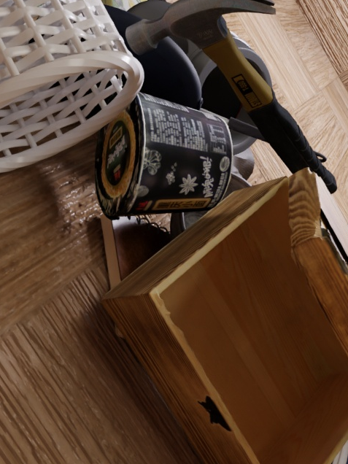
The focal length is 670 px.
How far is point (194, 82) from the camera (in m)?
0.738
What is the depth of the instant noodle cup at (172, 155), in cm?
70.0
